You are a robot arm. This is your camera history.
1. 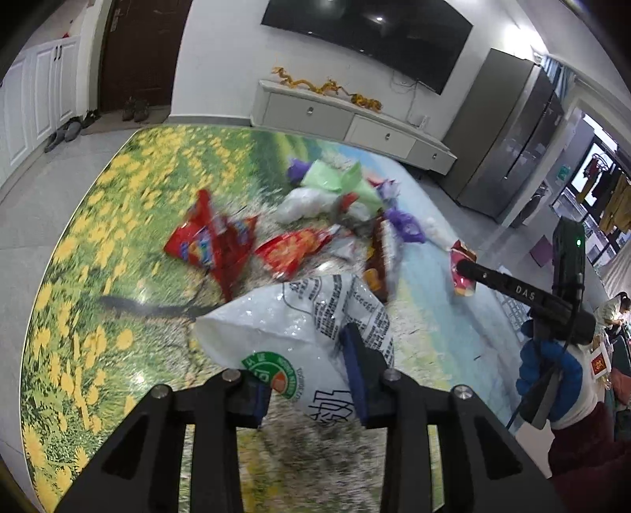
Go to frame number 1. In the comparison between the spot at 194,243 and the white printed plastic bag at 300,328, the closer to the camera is the white printed plastic bag at 300,328.
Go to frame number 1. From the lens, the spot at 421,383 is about 18.0 cm away.
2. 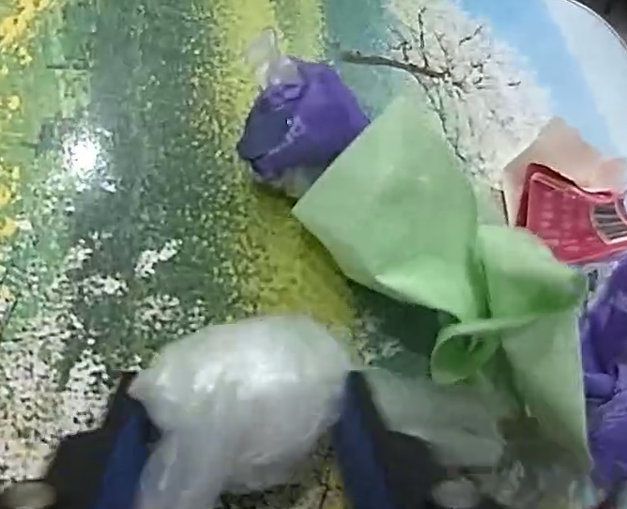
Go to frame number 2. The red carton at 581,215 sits 19.9 cm from the camera.
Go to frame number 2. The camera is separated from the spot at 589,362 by 15.8 cm.
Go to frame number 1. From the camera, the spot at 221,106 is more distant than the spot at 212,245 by 120.8 cm.
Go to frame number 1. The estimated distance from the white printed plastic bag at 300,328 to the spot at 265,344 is 1.5 cm.
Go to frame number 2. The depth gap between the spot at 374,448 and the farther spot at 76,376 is 3.0 cm.
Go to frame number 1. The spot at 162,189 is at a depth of 23.6 cm.
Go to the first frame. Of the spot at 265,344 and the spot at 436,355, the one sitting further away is the spot at 436,355.
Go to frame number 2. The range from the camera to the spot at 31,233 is 13.5 cm.
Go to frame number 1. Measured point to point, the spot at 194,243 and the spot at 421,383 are 22.5 cm apart.
